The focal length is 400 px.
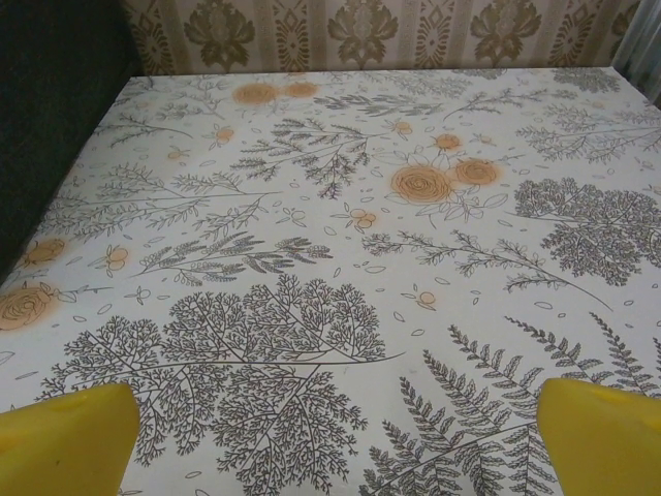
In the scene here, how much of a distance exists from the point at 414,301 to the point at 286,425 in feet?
0.28

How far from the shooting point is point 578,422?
79 mm

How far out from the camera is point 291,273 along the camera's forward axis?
221 millimetres

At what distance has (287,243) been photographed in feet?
0.78

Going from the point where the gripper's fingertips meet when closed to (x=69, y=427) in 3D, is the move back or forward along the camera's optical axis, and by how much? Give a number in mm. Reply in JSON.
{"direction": "back", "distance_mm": 21}

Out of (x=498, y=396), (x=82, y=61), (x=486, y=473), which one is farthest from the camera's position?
(x=82, y=61)

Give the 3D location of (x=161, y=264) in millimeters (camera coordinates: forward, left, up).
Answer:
(227, 97, -9)

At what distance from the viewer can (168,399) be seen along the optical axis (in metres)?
0.17

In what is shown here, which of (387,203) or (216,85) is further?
(216,85)

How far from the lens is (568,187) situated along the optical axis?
0.876 feet

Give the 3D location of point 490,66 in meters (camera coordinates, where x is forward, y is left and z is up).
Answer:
(0.426, -0.167, 0.193)

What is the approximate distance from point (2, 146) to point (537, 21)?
454mm

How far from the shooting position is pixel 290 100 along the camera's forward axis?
0.35 meters

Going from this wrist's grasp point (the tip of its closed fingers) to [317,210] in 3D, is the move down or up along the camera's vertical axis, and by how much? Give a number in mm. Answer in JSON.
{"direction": "up", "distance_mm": 59}

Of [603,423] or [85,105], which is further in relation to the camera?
[85,105]

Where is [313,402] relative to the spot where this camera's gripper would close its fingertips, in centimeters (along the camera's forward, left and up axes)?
(8.0, 1.0, -3.1)

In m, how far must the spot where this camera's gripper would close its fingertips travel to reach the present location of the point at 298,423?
0.09

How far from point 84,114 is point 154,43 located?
142mm

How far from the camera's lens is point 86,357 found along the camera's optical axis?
0.620ft

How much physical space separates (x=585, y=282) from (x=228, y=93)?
1.026 ft

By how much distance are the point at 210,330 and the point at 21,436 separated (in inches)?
5.07

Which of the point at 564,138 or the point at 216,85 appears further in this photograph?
the point at 216,85

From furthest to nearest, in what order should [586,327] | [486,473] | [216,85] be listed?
[216,85]
[586,327]
[486,473]

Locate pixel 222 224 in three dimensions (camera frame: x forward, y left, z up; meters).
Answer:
(0.248, 0.068, 0.014)

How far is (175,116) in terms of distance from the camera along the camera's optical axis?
1.097 feet

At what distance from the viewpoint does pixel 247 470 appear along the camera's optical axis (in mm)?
156

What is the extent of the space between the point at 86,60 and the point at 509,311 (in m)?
0.35
